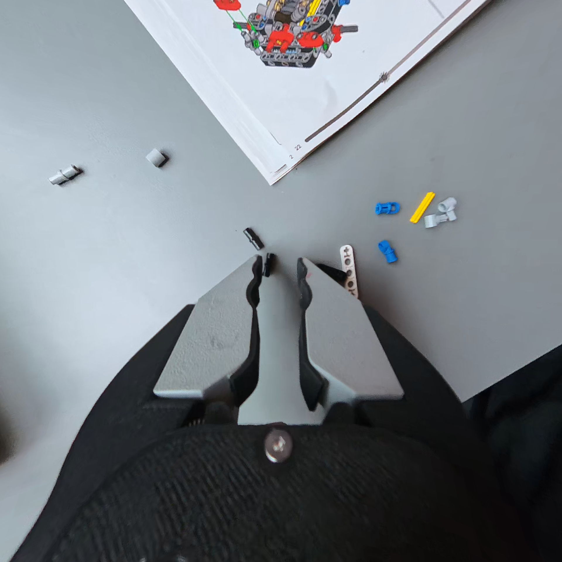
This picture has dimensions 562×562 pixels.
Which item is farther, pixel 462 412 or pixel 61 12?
pixel 61 12

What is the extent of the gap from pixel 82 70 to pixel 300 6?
0.132 metres

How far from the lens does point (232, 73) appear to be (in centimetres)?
14.2

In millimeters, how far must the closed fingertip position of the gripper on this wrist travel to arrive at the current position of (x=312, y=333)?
79

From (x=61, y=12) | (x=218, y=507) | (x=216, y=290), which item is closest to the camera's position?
(x=218, y=507)

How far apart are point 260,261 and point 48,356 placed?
0.154m

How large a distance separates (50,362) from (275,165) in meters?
0.194

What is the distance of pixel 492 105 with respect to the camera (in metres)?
0.164

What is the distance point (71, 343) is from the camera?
0.154m

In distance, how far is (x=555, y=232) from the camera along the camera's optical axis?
0.598ft

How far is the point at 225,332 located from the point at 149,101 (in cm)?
15.1

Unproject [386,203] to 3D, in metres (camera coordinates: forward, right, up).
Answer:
(0.161, 0.072, 0.053)

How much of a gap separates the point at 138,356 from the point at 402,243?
0.172 metres

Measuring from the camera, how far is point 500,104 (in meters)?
0.164

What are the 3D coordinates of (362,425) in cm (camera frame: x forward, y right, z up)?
(6.3, 2.2, -3.9)

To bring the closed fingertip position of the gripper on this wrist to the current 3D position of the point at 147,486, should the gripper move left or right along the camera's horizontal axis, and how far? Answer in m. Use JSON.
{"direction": "left", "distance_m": 0.025}

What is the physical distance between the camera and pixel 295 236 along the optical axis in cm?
16.2

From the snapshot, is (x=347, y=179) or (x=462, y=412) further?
(x=347, y=179)

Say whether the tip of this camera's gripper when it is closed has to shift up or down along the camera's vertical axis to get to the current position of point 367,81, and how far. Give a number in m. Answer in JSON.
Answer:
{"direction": "up", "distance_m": 0.107}

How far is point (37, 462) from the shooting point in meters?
0.160

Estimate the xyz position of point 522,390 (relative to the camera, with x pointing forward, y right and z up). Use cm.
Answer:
(26.1, 26.7, -12.1)

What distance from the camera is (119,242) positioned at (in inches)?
5.89

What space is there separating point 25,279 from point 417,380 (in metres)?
0.214

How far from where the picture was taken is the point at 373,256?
169mm

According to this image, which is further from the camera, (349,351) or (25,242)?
(25,242)

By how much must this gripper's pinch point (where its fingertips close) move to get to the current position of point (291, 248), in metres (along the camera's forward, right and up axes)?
(0.010, 0.008, 0.007)

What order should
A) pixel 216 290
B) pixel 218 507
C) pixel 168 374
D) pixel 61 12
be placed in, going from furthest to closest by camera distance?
pixel 61 12 > pixel 216 290 > pixel 168 374 > pixel 218 507
